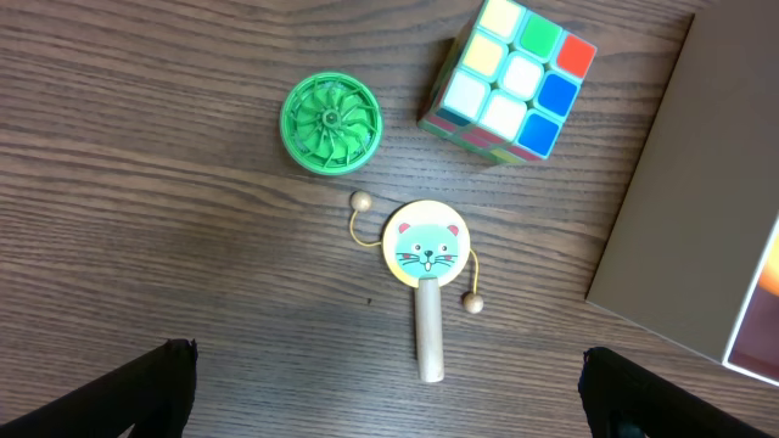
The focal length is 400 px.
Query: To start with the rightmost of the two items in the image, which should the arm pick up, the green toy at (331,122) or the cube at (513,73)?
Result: The cube.
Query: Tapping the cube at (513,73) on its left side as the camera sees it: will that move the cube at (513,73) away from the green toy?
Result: Yes.
